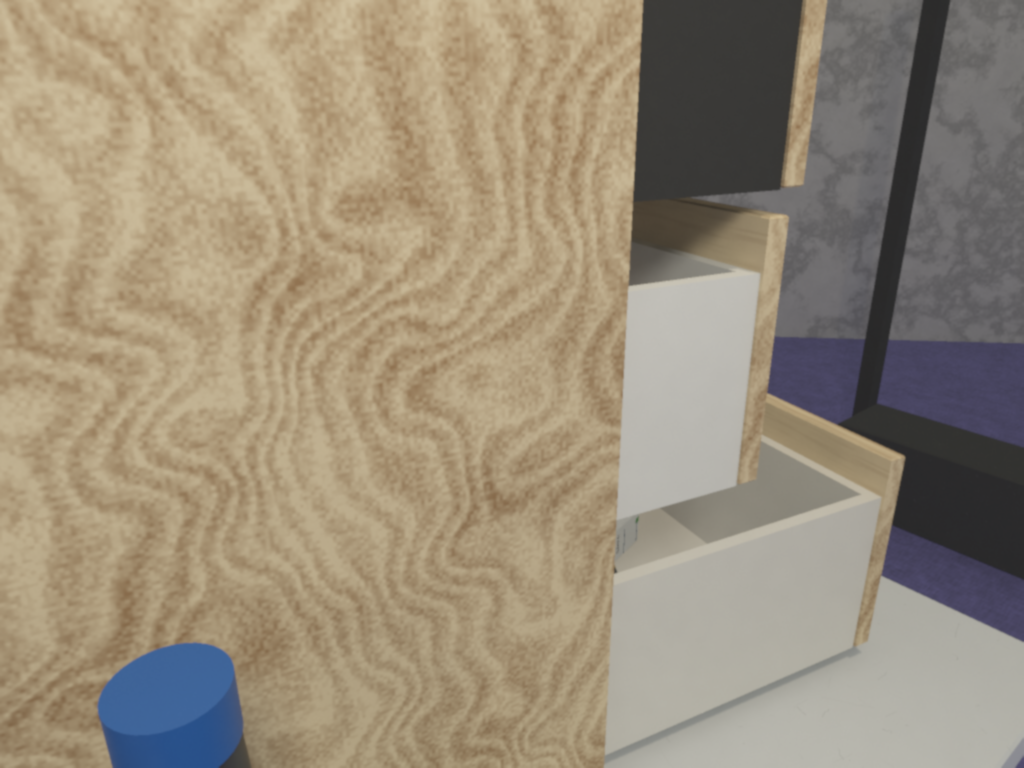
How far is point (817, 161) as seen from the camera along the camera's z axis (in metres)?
2.950

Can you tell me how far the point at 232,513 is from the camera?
267 millimetres

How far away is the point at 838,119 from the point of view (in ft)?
9.476

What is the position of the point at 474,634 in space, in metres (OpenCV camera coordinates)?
(-0.017, 0.111, 0.335)

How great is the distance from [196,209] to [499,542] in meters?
0.178

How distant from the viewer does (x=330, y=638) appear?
302mm

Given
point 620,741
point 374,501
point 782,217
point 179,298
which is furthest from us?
point 620,741

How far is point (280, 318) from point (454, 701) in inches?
7.70

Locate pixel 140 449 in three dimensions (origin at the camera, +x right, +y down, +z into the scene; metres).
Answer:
(-0.120, 0.021, 0.246)

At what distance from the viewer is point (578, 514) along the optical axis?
0.340 m

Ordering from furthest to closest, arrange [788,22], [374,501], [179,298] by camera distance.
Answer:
[788,22]
[374,501]
[179,298]

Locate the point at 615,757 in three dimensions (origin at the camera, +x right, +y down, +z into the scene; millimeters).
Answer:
(60, 217, 441)

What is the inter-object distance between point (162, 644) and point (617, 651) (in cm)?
23.2

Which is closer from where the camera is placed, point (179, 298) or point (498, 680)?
point (179, 298)

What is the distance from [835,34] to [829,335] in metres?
1.163

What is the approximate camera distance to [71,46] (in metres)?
0.204

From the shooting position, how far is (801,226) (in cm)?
304.4

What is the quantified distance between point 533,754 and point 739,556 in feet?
0.507

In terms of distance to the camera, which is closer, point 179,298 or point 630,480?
point 179,298

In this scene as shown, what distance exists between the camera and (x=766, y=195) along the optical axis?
3016mm

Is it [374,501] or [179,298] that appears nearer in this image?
[179,298]

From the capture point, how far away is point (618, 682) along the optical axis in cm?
41.6

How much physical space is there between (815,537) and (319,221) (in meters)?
0.351
